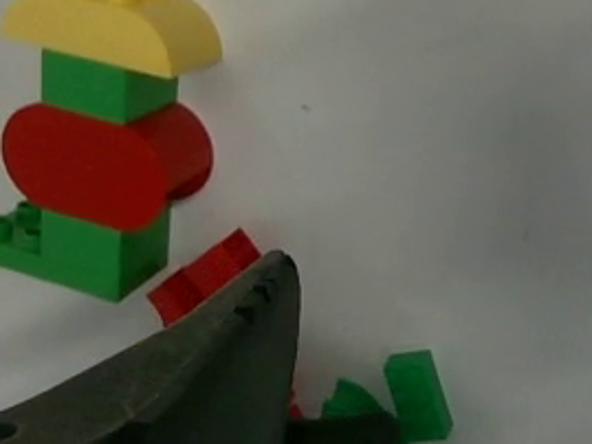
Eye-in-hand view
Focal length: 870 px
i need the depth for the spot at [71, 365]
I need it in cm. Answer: The depth is 38.6 centimeters.
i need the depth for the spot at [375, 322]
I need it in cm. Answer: The depth is 31.6 centimeters.
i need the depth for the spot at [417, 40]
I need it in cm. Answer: The depth is 27.0 centimeters.
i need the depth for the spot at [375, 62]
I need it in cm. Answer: The depth is 27.8 centimeters.
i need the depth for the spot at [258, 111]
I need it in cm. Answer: The depth is 30.3 centimeters.
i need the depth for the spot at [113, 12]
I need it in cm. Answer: The depth is 27.6 centimeters.
